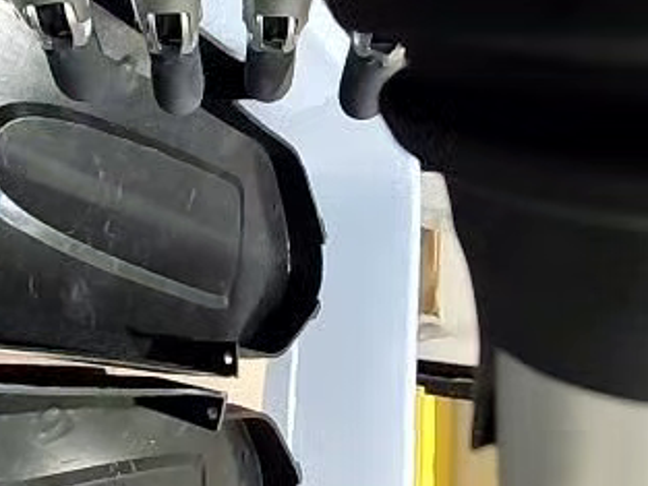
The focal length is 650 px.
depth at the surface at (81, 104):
29.4 centimeters
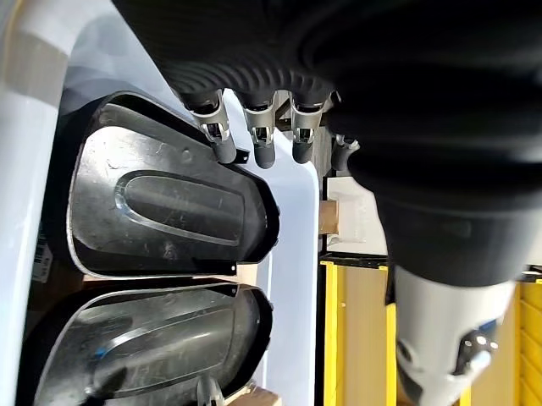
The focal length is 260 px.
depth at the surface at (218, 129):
14.5 centimeters
